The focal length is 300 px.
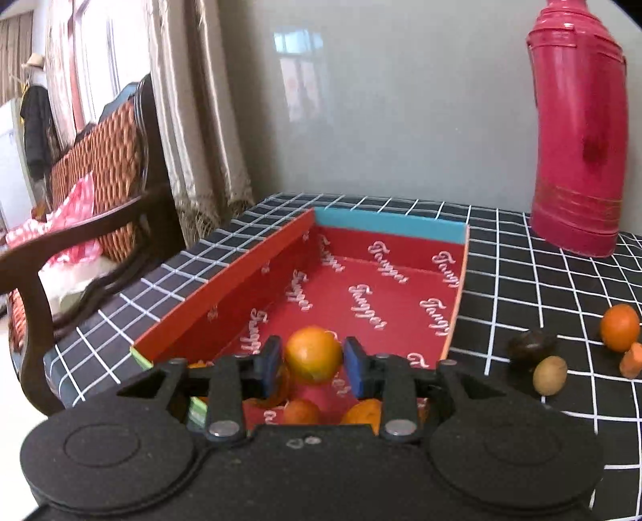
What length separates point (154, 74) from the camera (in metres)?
0.476

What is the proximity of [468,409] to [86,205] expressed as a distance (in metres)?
1.204

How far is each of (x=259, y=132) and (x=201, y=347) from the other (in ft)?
1.808

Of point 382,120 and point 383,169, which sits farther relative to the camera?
point 383,169

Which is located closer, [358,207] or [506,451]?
[506,451]

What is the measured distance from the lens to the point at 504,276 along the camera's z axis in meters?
0.268

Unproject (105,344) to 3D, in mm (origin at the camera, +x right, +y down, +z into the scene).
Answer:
(-222, 77, 254)

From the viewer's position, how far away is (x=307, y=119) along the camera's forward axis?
21.39 inches

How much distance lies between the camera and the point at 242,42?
0.509 m

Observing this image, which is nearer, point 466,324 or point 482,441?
point 482,441

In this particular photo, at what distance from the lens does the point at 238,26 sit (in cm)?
48.9

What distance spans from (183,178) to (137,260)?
0.862 ft

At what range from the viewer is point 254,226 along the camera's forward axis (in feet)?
1.552

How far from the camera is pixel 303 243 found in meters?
0.313

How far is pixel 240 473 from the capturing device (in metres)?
0.046

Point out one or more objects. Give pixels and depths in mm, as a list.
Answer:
- dark fruit [531,347]: 155 mm
- red box [225,297]: 228 mm
- orange [314,358]: 135 mm
- tan fruit [550,375]: 137 mm

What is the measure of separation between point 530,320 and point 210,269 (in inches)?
14.13

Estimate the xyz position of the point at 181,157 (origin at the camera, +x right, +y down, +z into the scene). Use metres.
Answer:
(-0.276, -0.238, 0.545)
